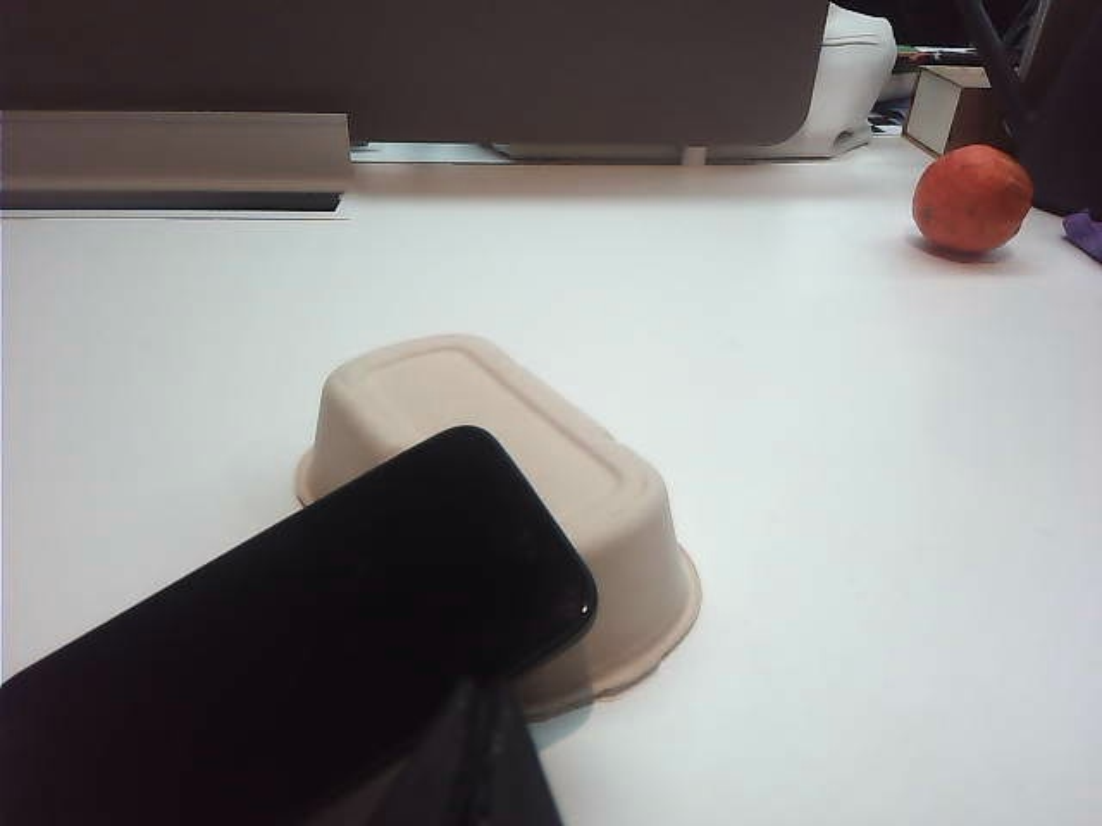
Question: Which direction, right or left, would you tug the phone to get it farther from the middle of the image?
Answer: left

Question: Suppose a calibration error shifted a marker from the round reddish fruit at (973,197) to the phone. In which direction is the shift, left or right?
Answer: left

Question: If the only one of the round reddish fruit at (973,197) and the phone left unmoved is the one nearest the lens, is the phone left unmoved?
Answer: yes

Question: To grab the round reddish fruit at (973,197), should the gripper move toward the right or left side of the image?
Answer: right

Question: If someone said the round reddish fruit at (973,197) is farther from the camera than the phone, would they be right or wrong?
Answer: right

